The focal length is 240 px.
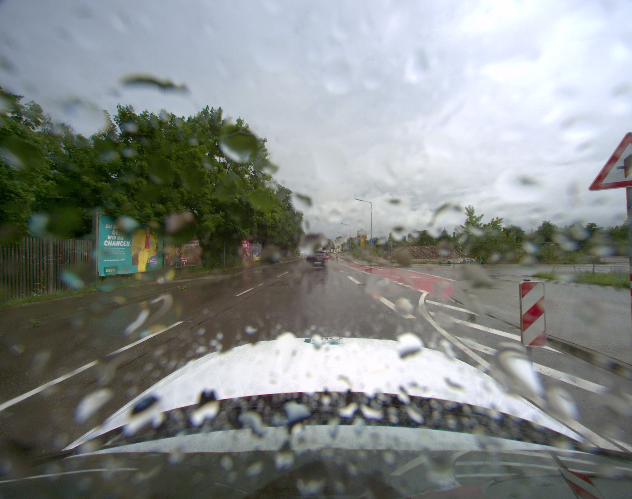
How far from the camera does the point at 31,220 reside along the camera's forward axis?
7.87 metres

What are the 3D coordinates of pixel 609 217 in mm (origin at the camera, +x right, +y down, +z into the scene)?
(4328, -447, 3537)

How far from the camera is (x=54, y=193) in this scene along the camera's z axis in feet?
27.2

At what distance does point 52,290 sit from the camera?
805cm

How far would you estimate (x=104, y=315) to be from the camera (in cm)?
971

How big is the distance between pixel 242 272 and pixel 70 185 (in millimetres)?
10148

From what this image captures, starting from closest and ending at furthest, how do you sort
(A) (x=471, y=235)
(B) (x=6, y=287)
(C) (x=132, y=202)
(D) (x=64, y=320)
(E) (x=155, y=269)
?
(D) (x=64, y=320) < (B) (x=6, y=287) < (C) (x=132, y=202) < (E) (x=155, y=269) < (A) (x=471, y=235)

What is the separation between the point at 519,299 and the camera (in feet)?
9.37

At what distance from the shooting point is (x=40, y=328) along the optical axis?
523cm

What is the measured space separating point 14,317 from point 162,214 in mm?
6809

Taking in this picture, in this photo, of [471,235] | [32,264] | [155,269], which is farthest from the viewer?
[471,235]

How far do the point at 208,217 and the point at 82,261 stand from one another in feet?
19.9

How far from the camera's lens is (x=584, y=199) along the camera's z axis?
3.63 metres

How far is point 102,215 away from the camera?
384 inches

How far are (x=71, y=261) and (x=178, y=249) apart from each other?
19.2ft

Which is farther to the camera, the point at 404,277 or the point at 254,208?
the point at 254,208

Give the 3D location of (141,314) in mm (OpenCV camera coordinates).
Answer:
(-8623, 3153, 11415)

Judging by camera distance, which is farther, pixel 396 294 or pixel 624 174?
pixel 396 294

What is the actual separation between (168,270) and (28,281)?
6359 millimetres

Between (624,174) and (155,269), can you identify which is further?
(155,269)

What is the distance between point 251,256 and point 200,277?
566 inches

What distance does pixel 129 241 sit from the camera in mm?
10999

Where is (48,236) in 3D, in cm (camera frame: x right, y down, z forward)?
(-912, -38, 793)
